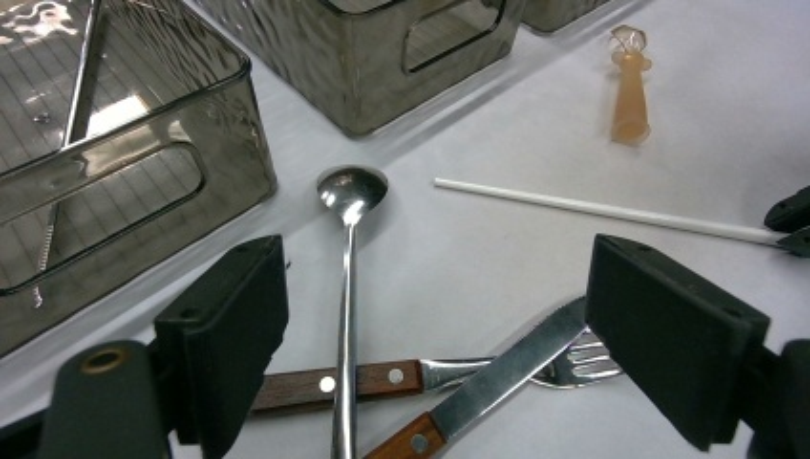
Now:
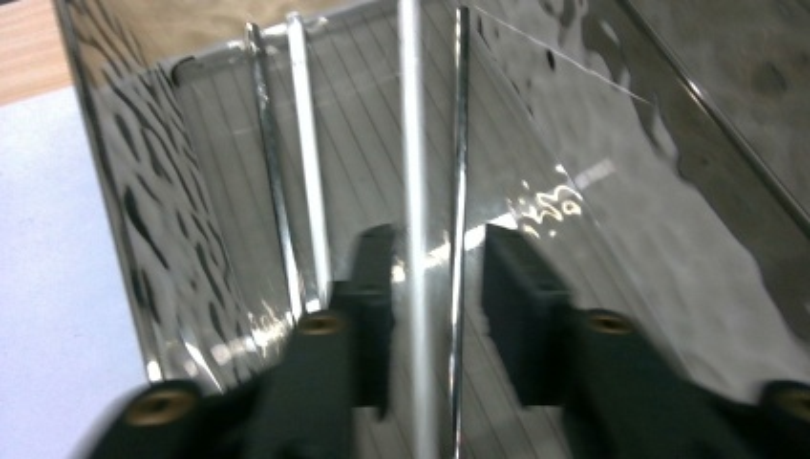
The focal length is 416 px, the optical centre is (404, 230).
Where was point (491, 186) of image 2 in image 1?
[115, 88]
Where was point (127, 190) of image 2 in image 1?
out of view
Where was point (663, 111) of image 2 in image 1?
out of view
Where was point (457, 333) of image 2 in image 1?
hidden
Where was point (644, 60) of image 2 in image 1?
out of view
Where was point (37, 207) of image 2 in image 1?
out of view
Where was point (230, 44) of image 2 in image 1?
out of view
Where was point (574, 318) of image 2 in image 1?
on the gripper
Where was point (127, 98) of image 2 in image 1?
out of view
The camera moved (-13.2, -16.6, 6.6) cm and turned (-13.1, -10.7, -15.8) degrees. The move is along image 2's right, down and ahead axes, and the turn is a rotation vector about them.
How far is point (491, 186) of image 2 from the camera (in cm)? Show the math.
In image 1: (115, 88)
Lens distortion: small
Corrected for the turn = (115, 88) rotated by (13.1, 10.7, 15.8) degrees = (251, -76)
Disparity in y = -76 - 186 = -262 px
Pixels from centre = -76 - 230 = -306 px
Depth = (focal length * move down - pixels from centre * move ahead) / disparity = (416 * (-16.6) - (-306) * 6.6) / (-262) = (-6905.6 - (-2019.6)) / (-262) = -4886 / (-262) = 18.6 cm
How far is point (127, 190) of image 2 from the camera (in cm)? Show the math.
In image 1: out of view, so can't triangulate
Depth: about 10.6 cm
